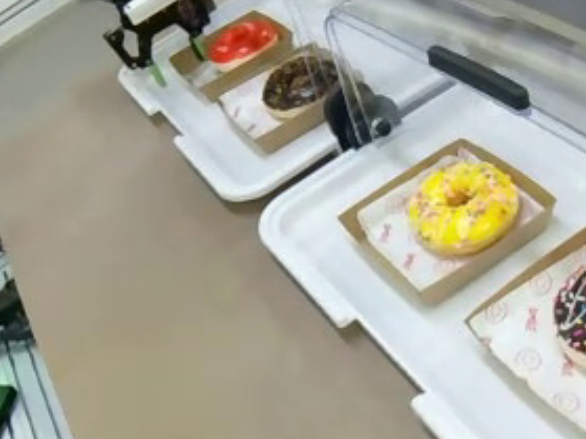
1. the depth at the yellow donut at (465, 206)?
62 cm.
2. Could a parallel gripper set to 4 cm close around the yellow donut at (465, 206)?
Nope.
